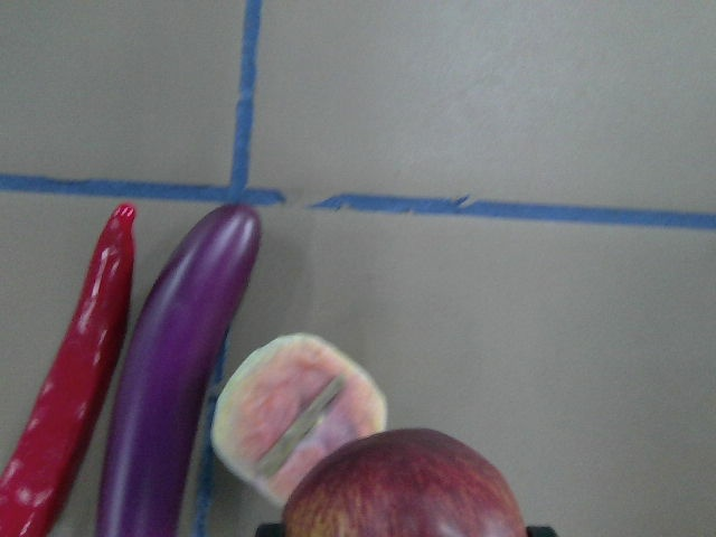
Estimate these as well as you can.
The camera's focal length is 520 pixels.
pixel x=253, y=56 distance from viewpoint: 32 centimeters
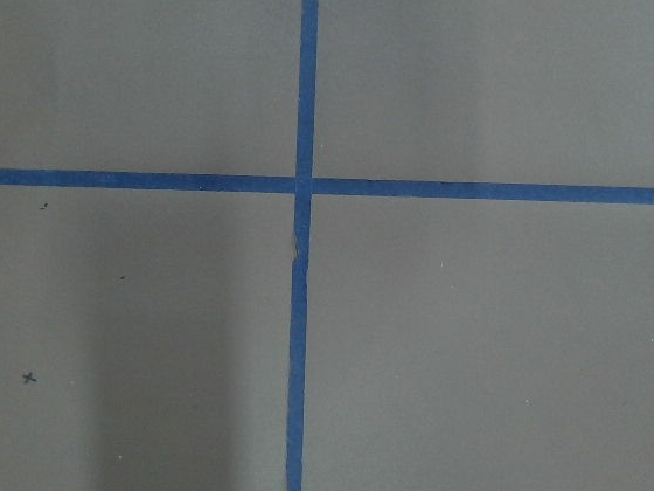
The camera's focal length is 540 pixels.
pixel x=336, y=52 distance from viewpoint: 34 centimeters
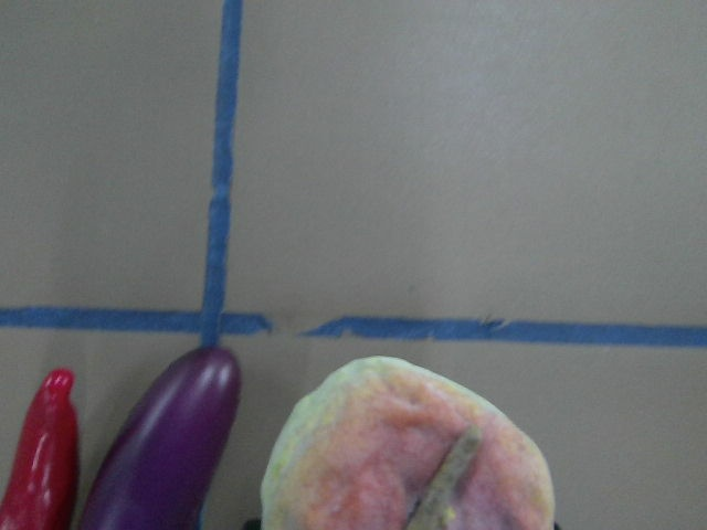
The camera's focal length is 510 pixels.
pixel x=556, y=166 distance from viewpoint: 25 centimeters
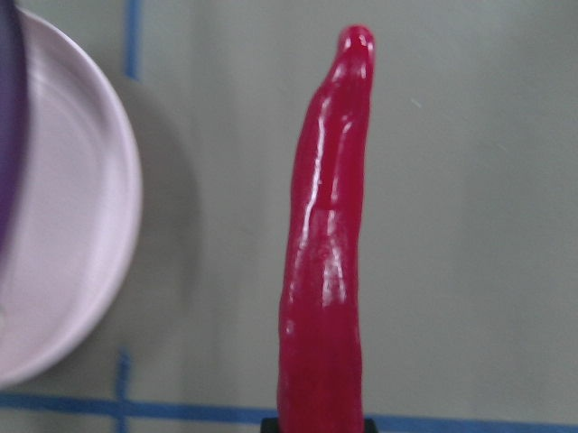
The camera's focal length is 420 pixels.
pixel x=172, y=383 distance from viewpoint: 26 centimeters
